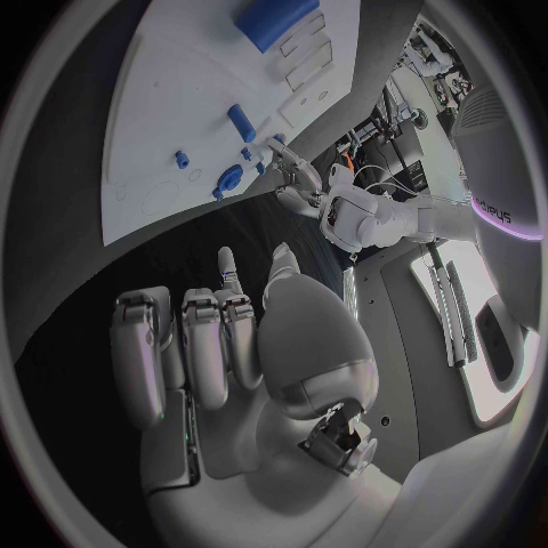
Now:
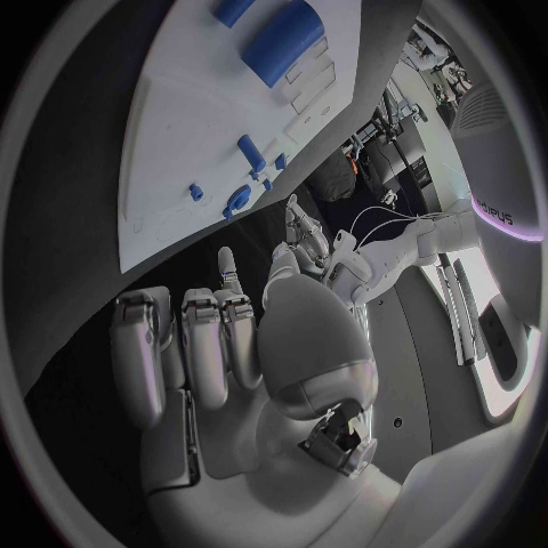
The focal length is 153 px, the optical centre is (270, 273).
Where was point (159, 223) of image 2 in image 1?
[144, 193]
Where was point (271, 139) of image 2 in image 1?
[264, 117]
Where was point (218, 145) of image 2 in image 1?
[207, 112]
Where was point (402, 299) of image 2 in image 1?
[393, 301]
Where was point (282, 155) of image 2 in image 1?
[277, 136]
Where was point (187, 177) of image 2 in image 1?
[174, 143]
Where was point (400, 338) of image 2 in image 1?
[389, 338]
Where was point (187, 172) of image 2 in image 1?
[174, 138]
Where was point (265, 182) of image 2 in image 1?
[258, 165]
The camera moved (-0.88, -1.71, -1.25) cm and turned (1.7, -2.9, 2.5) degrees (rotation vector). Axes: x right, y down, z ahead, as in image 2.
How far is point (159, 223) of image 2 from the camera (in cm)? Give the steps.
Match in image 1: (144, 193)
Lens distortion: too large to triangulate
Depth by eye ≈ 17.1 cm
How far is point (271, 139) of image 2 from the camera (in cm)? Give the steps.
Match in image 1: (264, 117)
Lens distortion: too large to triangulate
Depth by eye ≈ 21.5 cm
